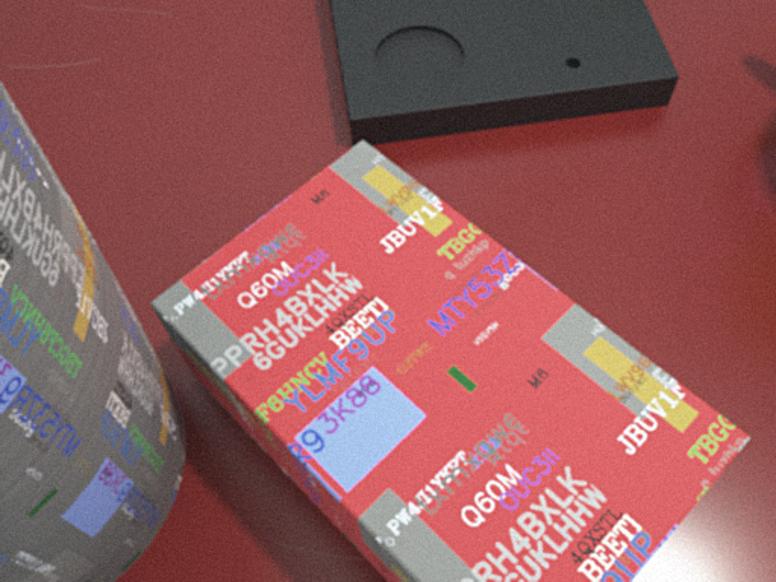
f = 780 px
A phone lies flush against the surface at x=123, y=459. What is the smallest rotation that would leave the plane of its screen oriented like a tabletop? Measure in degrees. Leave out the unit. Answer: 87
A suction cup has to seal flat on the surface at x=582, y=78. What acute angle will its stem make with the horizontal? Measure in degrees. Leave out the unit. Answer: 90
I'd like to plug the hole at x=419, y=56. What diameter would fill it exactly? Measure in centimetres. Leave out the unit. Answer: 4.4
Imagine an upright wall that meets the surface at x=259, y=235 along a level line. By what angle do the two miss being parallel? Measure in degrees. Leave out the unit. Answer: 90
